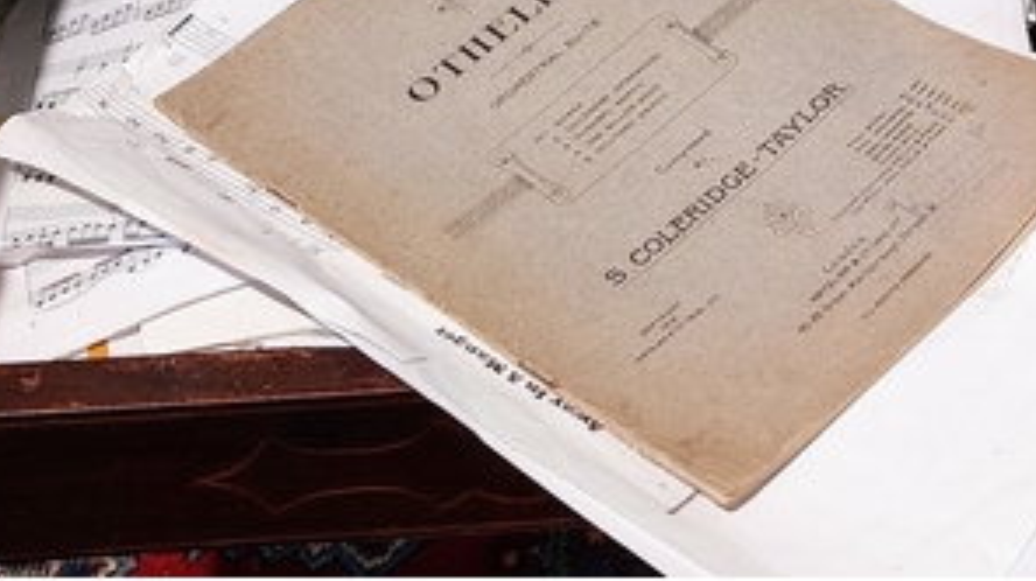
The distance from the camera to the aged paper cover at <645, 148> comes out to 1.41 metres.
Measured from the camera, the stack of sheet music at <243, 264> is 1.36 metres away.
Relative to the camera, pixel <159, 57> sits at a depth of 1.46 metres.
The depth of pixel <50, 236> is 1.41 metres.
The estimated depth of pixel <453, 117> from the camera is 1.42 metres.
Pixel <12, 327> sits 1.39 metres from the camera.
